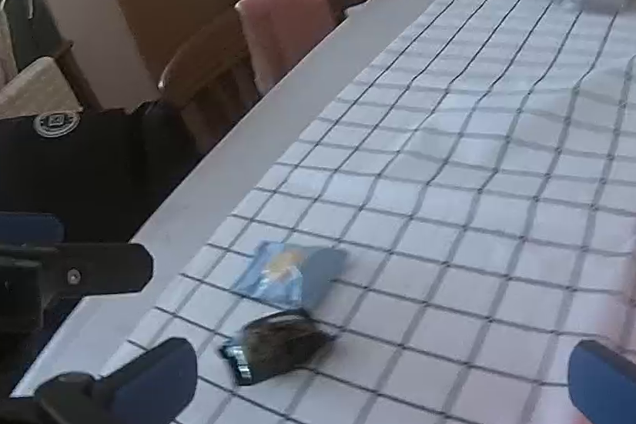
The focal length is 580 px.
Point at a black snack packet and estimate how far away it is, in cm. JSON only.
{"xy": [276, 344], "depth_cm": 36.9}
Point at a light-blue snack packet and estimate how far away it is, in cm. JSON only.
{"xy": [289, 278], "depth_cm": 42.6}
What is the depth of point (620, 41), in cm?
62.3
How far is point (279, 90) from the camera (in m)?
0.705
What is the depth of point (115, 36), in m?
2.098
